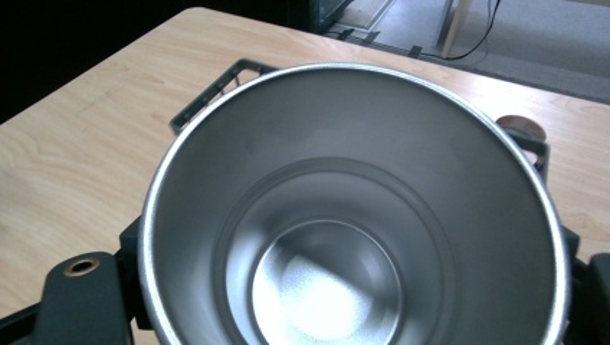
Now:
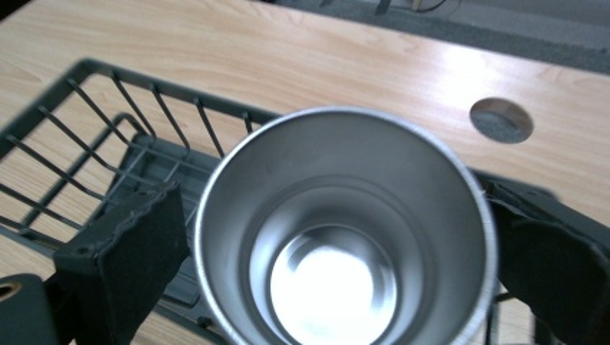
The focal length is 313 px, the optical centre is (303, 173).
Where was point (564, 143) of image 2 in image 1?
[570, 150]
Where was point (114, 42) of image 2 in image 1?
[216, 59]
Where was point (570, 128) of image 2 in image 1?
[576, 140]
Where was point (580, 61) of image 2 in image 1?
hidden
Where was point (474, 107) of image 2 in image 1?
[498, 120]
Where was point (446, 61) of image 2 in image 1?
[477, 87]
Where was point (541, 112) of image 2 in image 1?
[553, 128]
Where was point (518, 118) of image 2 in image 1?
[534, 132]
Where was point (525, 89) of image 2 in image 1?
[540, 111]
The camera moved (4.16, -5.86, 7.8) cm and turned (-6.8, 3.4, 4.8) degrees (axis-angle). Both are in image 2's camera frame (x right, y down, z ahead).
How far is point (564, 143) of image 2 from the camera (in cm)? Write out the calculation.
Same point in image 1: (570, 150)
Lens distortion: small
Without the rotation = (570, 150) rotated by (6.8, -3.4, -4.8) degrees = (540, 93)
Shift in y = 93 − 143 = -50 px
Pixels from centre = 93 − 173 = -80 px
Depth = (focal length × move down − pixels from centre × move ahead) / shift = (313 × (-5.86) − (-80) × 7.8) / (-50) = (-1834.18 − (-624)) / (-50) = -1210.18 / (-50) = 24.2 cm
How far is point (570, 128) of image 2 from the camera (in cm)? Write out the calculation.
Same point in image 1: (576, 140)
Lens distortion: small
Without the rotation = (576, 140) rotated by (6.8, -3.4, -4.8) degrees = (546, 83)
Shift in y = 83 − 128 = -45 px
Pixels from centre = 83 − 173 = -90 px
Depth = (focal length × move down − pixels from centre × move ahead) / shift = (313 × (-5.86) − (-90) × 7.8) / (-45) = (-1834.18 − (-702)) / (-45) = -1132.18 / (-45) = 25.2 cm
